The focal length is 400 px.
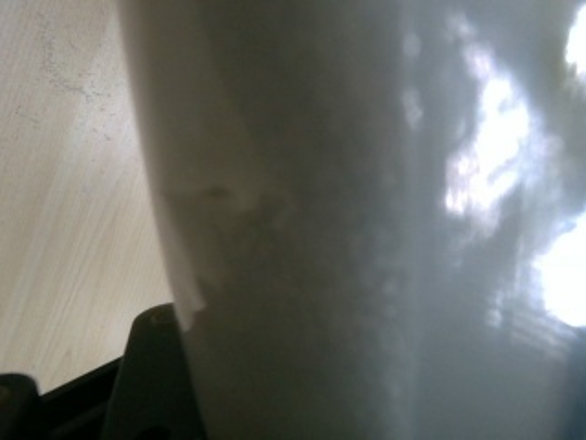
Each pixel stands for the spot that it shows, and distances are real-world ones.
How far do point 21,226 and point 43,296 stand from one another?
5.0 cm

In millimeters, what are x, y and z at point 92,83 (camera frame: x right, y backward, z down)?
(-101, -208, -69)

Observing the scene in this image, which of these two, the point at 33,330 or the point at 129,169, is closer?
the point at 33,330

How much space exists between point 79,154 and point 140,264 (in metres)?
0.127

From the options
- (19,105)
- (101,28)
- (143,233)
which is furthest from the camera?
(143,233)

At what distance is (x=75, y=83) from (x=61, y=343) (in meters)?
0.159

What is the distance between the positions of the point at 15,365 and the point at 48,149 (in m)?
0.119

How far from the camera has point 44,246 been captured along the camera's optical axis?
214 millimetres

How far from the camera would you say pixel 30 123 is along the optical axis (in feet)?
0.592

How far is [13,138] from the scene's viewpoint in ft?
0.575

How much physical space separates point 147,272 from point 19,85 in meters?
0.197

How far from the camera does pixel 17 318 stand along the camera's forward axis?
21.2 centimetres

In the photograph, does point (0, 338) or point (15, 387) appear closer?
point (15, 387)

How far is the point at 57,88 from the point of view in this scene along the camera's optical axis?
189mm

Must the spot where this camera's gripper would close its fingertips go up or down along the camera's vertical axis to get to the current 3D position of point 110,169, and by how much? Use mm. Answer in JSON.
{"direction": "up", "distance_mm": 37}

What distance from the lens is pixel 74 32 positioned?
18.7cm

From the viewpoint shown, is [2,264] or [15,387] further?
[2,264]

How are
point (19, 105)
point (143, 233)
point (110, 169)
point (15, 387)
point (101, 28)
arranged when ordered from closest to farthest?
point (15, 387) → point (19, 105) → point (101, 28) → point (110, 169) → point (143, 233)

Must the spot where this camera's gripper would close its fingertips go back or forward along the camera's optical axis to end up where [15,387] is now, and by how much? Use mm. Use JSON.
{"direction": "back", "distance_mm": 53}

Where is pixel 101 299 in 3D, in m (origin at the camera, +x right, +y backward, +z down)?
(-0.131, -0.283, 0.055)

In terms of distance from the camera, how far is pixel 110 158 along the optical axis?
243 millimetres

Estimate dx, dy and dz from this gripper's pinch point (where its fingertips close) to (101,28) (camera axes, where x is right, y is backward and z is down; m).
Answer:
(-0.110, -0.090, -0.101)

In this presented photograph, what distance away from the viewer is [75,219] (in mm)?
231

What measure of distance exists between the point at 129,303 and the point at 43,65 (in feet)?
0.655

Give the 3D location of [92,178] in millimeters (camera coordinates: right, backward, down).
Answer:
(-113, -233, -23)

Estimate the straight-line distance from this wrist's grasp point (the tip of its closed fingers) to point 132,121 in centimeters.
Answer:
19.2

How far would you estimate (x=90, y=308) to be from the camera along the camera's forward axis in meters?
0.274
